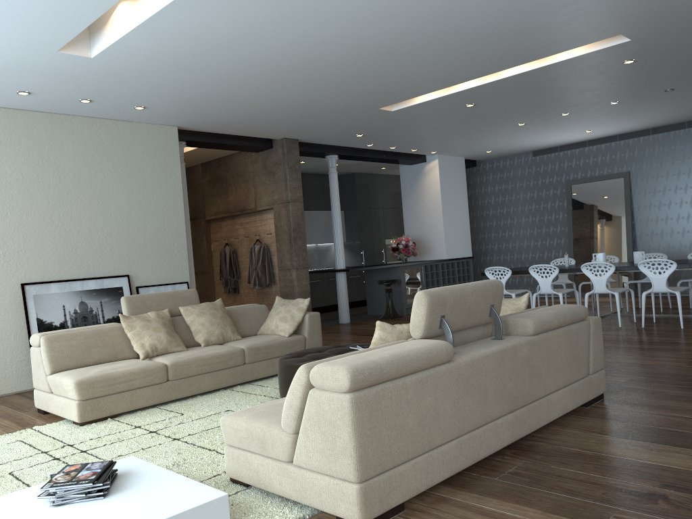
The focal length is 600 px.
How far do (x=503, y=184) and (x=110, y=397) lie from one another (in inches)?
393

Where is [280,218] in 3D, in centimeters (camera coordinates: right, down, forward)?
(-101, -63, 918)

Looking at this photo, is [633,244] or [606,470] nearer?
[606,470]

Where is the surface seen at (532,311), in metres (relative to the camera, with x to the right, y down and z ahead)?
(1.23, 0.34, 3.94)

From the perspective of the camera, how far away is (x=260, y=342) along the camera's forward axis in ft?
19.1

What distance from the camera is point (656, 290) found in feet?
23.6

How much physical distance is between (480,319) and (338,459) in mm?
1380

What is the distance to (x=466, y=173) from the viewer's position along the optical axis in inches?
528

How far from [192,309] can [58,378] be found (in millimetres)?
1433

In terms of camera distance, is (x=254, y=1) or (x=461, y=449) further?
(x=254, y=1)

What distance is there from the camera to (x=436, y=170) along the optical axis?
11.8m

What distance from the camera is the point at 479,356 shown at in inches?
124

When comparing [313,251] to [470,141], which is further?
[313,251]

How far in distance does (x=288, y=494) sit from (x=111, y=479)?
2.69ft

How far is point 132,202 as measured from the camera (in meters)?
7.25

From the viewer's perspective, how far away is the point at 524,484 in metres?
2.87

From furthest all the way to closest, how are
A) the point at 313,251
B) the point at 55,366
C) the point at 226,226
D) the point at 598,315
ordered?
the point at 313,251 → the point at 226,226 → the point at 598,315 → the point at 55,366

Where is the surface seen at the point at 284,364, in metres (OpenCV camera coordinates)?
(-0.48, 0.83, 4.71)

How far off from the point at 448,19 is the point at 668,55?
296cm

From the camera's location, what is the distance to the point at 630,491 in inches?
106

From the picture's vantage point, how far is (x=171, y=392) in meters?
5.09

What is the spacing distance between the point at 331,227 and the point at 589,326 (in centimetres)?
946

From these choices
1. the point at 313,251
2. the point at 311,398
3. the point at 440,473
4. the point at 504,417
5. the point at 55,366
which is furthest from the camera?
the point at 313,251
